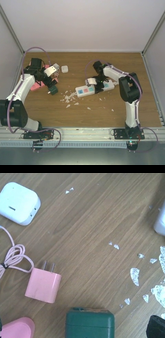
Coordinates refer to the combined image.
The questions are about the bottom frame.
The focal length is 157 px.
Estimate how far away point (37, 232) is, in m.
0.257
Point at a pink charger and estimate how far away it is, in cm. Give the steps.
Pixel: (43, 286)
Edge pixels: (29, 277), (58, 285)
Size in the image = √((58 − 29)² + (285 − 277)²) = 30 px
True size ≈ 4.2 cm
Depth = focal length × true size / size in the image = 157 × 4.2 / 30 = 22.0 cm
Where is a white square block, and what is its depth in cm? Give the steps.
Pixel: (17, 203)
Edge pixels: (9, 219), (25, 187)
Size in the image = √((25 − 9)² + (219 − 187)²) = 36 px
True size ≈ 5.8 cm
Depth = focal length × true size / size in the image = 157 × 5.8 / 36 = 25.3 cm
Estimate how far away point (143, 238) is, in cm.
24.0
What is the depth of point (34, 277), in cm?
22.0
